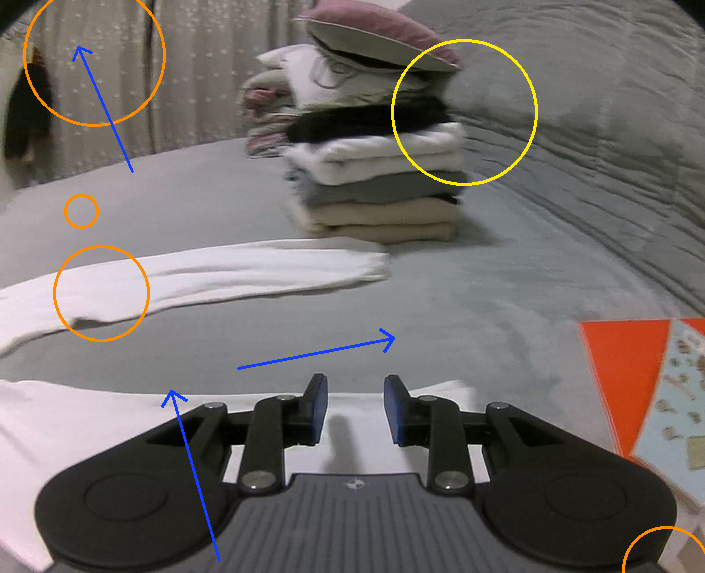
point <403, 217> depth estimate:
367 mm
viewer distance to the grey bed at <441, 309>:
271 mm
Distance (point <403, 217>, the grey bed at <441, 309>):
143 mm
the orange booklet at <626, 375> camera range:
189 mm
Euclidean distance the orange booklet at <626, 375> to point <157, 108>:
2732 mm
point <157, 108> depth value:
1766 mm
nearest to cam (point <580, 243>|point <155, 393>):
point <155, 393>
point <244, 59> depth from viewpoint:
1788 mm
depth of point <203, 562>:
34 mm
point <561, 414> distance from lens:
176 mm
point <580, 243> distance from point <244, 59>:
2461 mm
